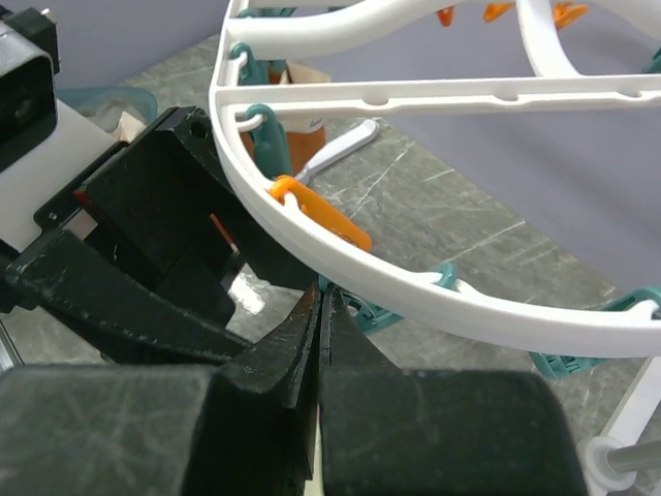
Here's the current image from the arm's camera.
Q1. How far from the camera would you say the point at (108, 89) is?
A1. 0.73m

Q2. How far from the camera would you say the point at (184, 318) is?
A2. 0.15m

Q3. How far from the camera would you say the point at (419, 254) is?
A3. 0.64m

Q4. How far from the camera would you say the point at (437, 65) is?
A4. 0.63m

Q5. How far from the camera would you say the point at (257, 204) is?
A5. 0.14m

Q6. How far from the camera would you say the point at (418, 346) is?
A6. 0.57m

